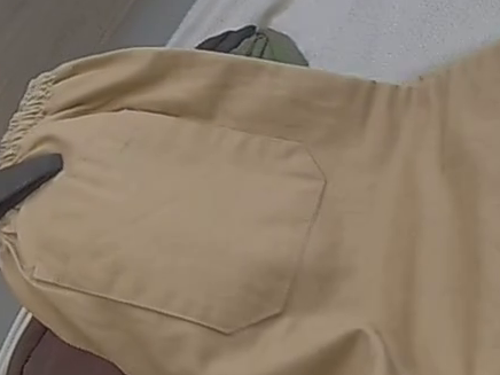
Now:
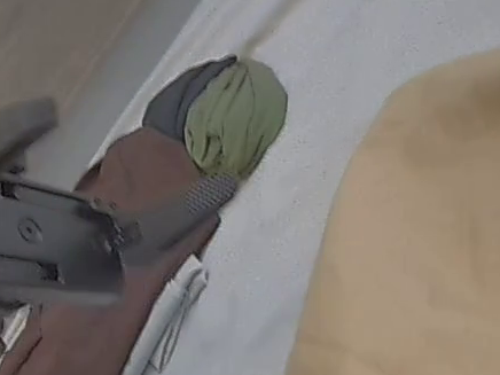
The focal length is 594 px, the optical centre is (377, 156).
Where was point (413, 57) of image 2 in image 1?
[433, 24]
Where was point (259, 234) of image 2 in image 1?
hidden
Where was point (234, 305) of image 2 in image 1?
hidden
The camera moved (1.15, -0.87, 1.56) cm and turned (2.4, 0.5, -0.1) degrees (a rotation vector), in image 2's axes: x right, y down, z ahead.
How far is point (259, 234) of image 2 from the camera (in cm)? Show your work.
In image 1: hidden, so can't triangulate
Depth by eye ≈ 41.5 cm
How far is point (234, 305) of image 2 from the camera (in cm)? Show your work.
In image 1: hidden, so can't triangulate
Depth by eye ≈ 38.5 cm
